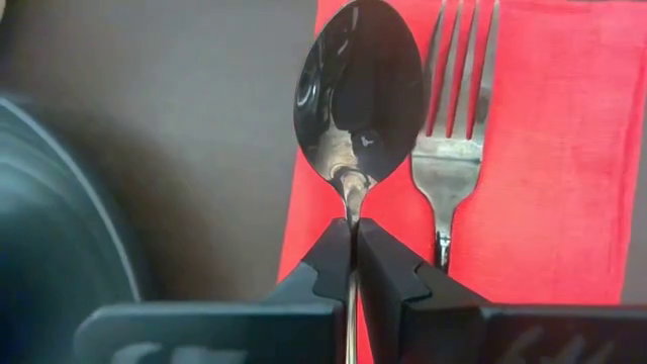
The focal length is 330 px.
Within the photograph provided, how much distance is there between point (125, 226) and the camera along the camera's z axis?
122 millimetres

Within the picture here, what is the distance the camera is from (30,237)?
0.452 ft

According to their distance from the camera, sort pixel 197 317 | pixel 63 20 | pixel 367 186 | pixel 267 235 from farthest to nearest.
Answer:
pixel 63 20 > pixel 267 235 > pixel 367 186 > pixel 197 317

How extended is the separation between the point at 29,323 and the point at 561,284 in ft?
0.67

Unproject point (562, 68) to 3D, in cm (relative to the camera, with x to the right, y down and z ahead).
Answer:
(7.9, -3.8, 10.8)

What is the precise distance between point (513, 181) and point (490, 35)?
0.05 meters

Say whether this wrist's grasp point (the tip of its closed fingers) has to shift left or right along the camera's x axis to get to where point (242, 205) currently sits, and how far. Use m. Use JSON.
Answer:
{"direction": "left", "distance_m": 0.045}

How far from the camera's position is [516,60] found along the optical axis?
0.11 m

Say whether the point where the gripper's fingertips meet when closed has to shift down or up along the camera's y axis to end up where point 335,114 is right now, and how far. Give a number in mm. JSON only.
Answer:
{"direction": "up", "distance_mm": 39}

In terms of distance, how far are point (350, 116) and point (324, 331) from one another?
0.08 m

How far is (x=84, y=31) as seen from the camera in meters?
0.15

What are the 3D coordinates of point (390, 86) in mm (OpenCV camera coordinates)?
(20, -29, 101)

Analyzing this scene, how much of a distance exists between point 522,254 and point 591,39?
7.4 cm

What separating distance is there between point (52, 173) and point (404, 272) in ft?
0.49

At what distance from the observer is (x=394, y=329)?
6.7 cm

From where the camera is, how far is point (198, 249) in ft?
0.45

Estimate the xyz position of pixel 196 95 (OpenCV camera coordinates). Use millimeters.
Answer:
(-55, -38, 142)

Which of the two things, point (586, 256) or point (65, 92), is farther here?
point (65, 92)

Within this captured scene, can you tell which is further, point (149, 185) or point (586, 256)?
point (149, 185)

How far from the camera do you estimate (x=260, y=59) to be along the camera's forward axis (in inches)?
5.45

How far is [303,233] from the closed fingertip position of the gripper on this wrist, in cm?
2.4

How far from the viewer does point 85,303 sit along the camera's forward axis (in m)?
0.13

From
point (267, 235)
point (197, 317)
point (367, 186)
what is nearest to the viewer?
point (197, 317)

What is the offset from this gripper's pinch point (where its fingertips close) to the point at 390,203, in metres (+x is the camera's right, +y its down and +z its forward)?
(0.014, -0.011, 0.009)

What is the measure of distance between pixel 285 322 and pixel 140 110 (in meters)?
0.14

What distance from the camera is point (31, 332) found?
136mm

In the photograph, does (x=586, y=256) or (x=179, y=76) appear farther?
(x=179, y=76)
